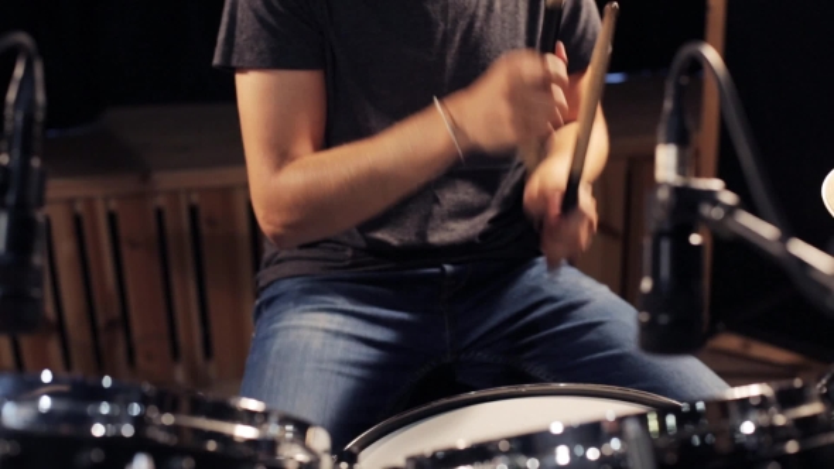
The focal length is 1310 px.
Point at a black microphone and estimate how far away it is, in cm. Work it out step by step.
Pixel: (672, 243)
Edge pixels: (672, 76), (672, 353)
Size in pixels = 353 - 76 = 277 px
Actual size ≈ 20.3 cm
Depth = focal length · actual size / size in pixels = 1310 · 20.3 / 277 = 96.0 cm
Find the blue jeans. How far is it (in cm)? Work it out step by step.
Pixel: (450, 331)
Edge pixels: (255, 343), (708, 369)
Size in pixels = √((708 - 255)² + (369 - 343)²) = 454 px
Actual size ≈ 48.3 cm
Depth = focal length · actual size / size in pixels = 1310 · 48.3 / 454 = 139.4 cm
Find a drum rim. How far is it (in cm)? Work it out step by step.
Pixel: (506, 394)
Edge pixels: (342, 451), (679, 403)
Size in pixels = √((679 - 342)² + (451 - 403)²) = 340 px
Actual size ≈ 31.3 cm
Depth = focal length · actual size / size in pixels = 1310 · 31.3 / 340 = 120.6 cm
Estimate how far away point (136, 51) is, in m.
2.046
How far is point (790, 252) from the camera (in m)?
0.907
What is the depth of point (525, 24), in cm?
152.6
